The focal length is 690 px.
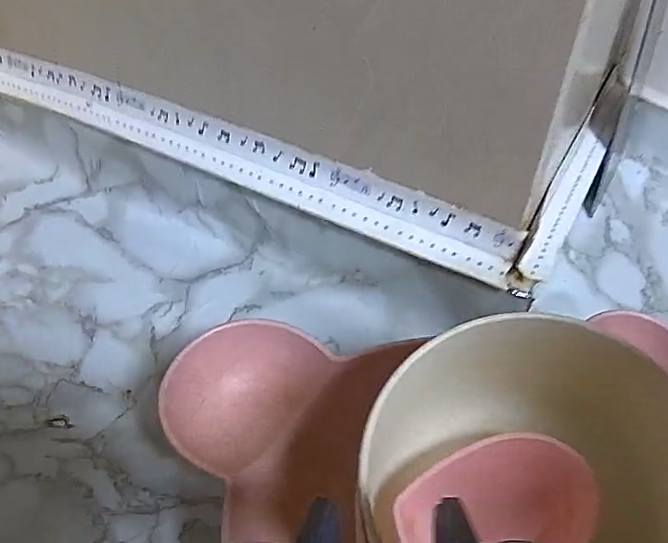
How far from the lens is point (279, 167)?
37.2 cm

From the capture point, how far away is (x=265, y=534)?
241 millimetres

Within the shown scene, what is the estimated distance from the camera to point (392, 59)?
0.297 m

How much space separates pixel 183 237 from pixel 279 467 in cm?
19.2

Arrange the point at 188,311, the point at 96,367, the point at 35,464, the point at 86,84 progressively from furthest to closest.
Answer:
1. the point at 86,84
2. the point at 188,311
3. the point at 96,367
4. the point at 35,464

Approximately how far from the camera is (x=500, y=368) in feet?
0.727

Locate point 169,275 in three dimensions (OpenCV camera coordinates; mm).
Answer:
(-95, 1, 393)

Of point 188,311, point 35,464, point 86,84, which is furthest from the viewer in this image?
point 86,84

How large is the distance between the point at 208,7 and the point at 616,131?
0.848 feet

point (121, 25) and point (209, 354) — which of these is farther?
point (121, 25)

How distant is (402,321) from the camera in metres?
0.373

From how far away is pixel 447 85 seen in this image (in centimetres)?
29.1

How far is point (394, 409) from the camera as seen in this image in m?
0.208

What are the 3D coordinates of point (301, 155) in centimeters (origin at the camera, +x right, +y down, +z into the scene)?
(-1.8, -6.1, 36.4)

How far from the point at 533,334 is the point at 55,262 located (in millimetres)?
296

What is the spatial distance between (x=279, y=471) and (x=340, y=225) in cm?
14.0

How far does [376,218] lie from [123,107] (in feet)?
0.586

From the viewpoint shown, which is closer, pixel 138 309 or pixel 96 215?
pixel 138 309

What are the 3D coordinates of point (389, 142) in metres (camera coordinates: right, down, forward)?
(0.026, -0.062, 0.328)

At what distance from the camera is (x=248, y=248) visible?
405 millimetres

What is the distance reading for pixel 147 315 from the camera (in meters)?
0.372

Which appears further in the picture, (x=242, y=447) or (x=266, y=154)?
(x=266, y=154)

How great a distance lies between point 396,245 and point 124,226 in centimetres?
18.0
